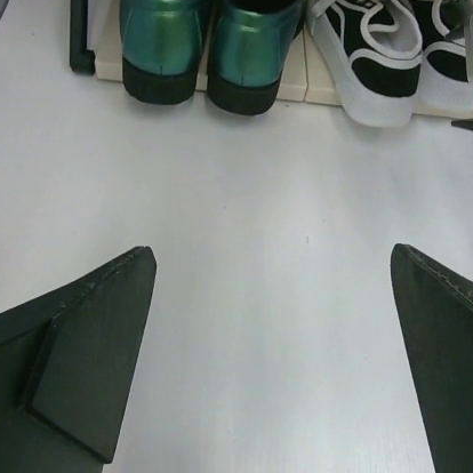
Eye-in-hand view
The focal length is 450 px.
If the gripper slid straight sideways into the black-and-white sneaker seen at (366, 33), which side of the black-and-white sneaker, as the camera sees it, would not take the hit, left or right?
Answer: right
For a narrow frame that holds only half the photo, right or left, which half should go in so the black-and-white sneaker is excluded?
Answer: left
